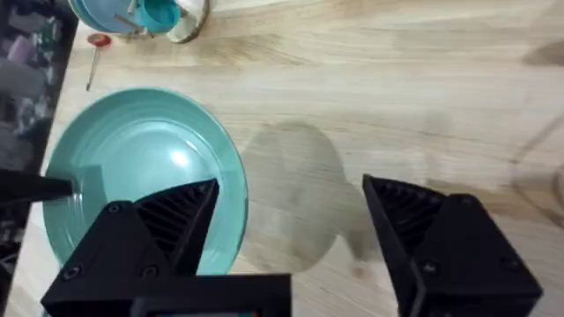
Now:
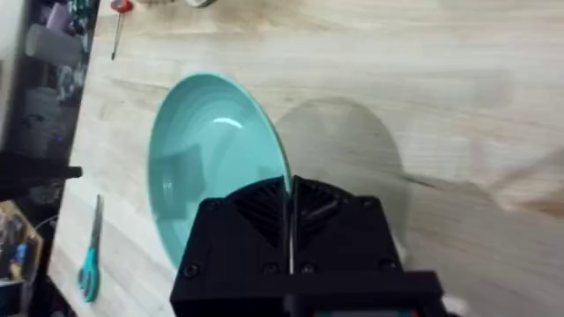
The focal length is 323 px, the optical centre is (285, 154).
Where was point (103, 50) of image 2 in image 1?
[77, 82]
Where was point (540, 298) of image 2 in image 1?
hidden
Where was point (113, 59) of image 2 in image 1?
[88, 90]
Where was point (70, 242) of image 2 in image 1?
[30, 280]
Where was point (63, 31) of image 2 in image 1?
[25, 63]
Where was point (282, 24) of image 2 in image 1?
[259, 59]
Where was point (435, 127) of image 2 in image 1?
[396, 145]
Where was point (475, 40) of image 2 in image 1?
[423, 74]
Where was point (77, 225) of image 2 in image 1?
[41, 260]
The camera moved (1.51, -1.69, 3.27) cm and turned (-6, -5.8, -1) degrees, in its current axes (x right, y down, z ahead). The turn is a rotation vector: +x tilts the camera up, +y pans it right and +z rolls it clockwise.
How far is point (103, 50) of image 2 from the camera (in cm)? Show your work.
In image 1: (77, 82)
Lens distortion: small
Without the rotation = (77, 82) rotated by (6, 5.8, 1) degrees = (117, 47)
Shift in x = 117 − 103 = 14 px
Pixels from centre = 117 − 285 = -168 px
Depth = (focal length × move right − pixels from centre × move ahead) / shift = (323 × 1.51 − (-168) × 3.27) / 14 = (487.73 − (-549.36)) / 14 = 1037.09 / 14 = 74.1 cm
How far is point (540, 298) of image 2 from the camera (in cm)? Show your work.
In image 1: hidden, so can't triangulate
Depth by eye ≈ 23.1 cm
